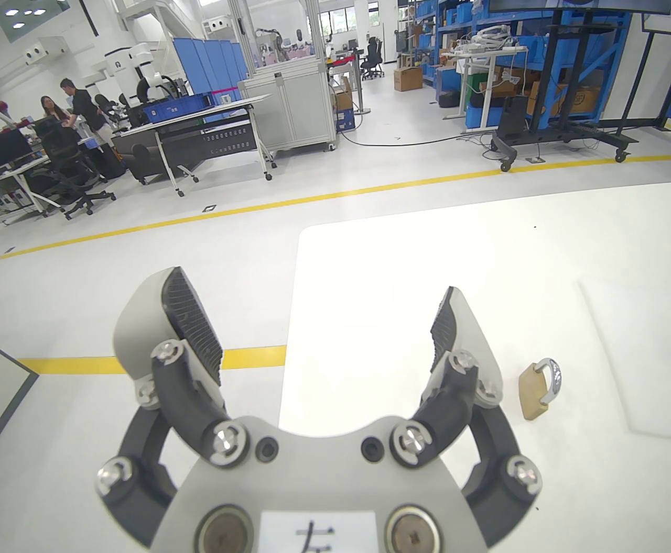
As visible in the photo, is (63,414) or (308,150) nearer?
(63,414)

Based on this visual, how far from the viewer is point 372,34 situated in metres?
5.93

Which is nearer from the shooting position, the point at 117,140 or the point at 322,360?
the point at 322,360

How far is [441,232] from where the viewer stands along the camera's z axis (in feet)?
1.45

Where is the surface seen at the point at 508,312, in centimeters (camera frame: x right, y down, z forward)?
(23.3, 4.5, 31.1)

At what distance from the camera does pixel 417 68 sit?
5209 mm

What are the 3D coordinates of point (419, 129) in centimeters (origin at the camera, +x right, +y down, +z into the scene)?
(121.5, -192.6, 317.5)

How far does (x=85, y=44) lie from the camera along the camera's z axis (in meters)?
3.57

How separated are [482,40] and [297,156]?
2310 millimetres

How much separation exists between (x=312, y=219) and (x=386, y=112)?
3254mm

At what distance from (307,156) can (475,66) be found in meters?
2.13

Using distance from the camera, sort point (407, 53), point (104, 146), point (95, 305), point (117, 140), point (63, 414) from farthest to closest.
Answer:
point (407, 53) > point (104, 146) > point (117, 140) > point (95, 305) > point (63, 414)

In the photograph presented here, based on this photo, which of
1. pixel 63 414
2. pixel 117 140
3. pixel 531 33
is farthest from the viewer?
pixel 117 140

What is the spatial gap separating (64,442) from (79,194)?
346.3 cm

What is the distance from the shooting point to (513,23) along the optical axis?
7.881 feet

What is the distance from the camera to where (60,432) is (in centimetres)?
105.8

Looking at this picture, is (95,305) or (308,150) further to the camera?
(308,150)

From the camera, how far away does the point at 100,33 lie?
11.511ft

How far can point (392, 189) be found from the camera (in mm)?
2161

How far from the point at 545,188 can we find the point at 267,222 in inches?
83.66

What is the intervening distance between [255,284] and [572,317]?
1.49 m

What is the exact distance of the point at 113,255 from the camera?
84.62 inches

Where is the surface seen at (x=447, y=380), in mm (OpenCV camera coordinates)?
(39, 33, 78)
